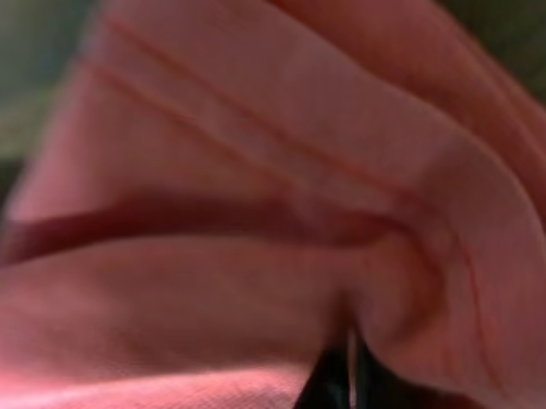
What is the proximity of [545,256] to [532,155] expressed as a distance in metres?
0.016

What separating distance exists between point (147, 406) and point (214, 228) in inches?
1.59

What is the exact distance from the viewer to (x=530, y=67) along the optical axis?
7.0cm

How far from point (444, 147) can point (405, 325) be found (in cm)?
3.1

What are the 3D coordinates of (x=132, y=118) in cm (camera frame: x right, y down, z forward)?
(-2.2, -1.4, 8.7)

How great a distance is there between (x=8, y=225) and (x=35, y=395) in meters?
0.034

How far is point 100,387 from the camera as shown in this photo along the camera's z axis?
0.344 ft

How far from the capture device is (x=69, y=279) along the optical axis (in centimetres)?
9.8

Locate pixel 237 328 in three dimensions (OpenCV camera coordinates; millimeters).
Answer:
(-6, 22, 95)

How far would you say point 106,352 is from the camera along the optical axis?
10.2 centimetres

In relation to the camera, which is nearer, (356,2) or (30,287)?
(356,2)

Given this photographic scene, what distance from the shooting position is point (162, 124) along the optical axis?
86mm

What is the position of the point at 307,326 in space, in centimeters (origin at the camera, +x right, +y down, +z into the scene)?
(0.6, 2.1, 9.2)

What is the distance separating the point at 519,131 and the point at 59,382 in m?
0.093

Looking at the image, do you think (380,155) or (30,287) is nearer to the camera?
(380,155)

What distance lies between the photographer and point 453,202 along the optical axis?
0.261 feet

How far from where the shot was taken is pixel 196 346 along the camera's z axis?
0.098m

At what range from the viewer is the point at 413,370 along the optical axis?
0.088m

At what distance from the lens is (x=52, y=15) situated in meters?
0.083
